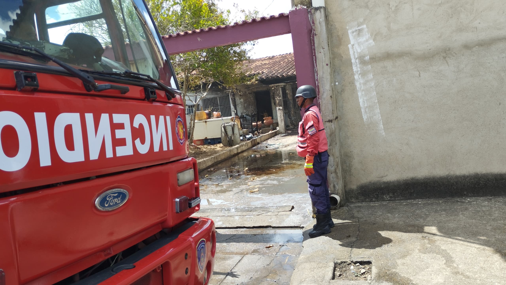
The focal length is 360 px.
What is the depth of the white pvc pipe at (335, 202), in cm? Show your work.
Opposite edges: (334, 194), (334, 209)
Actual size ≈ 20.4 cm
Size in the image = 209 − 194 = 15 px
Distance = focal length × actual size ÷ size in the image = 360 × 20.4 ÷ 15 = 489.6 cm
